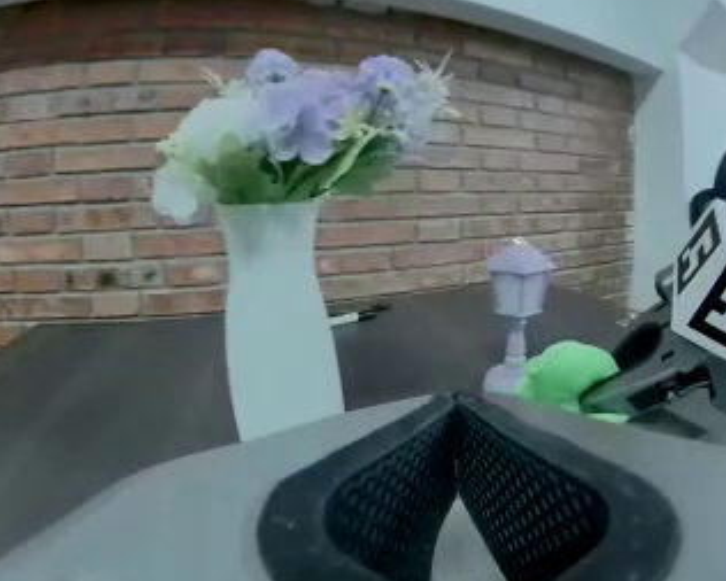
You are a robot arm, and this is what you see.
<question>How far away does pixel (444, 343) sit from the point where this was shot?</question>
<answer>556 mm</answer>
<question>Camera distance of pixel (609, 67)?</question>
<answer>793 mm</answer>
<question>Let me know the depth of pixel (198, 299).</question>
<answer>733 mm</answer>
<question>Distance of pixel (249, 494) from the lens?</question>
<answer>74 mm</answer>
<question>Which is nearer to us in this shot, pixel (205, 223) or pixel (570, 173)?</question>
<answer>pixel (205, 223)</answer>
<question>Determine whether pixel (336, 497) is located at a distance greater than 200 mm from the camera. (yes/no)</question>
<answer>no</answer>
